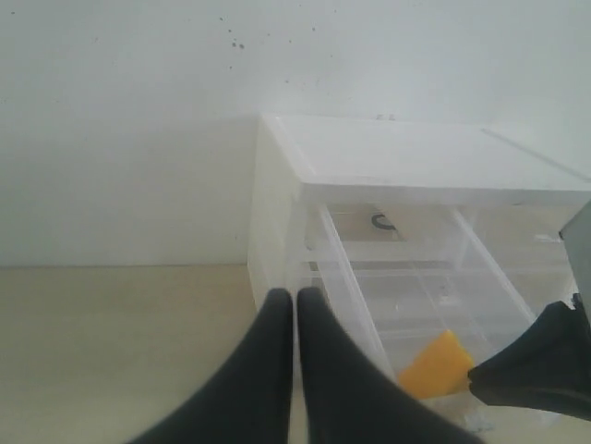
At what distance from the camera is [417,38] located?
590 mm

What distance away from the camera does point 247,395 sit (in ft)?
0.230

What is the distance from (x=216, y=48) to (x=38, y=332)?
0.383 m

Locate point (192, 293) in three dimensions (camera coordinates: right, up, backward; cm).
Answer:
(-13.5, -12.3, -60.6)

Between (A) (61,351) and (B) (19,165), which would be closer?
(A) (61,351)

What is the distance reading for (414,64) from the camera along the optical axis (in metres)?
0.605

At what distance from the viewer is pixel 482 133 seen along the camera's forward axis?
630 mm

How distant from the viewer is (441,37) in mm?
596

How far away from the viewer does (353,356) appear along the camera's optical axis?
0.082 meters

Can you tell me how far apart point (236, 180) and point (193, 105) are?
11.6 cm

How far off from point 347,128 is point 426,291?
224 millimetres

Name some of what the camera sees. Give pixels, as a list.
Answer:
- sponge [436,365]

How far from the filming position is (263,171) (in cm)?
55.2

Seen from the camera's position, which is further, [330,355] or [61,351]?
[61,351]

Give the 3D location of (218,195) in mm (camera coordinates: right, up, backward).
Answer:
(-104, 8, -629)

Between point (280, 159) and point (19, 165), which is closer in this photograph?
point (280, 159)

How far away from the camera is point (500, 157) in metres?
0.530

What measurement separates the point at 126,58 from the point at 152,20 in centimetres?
5.4
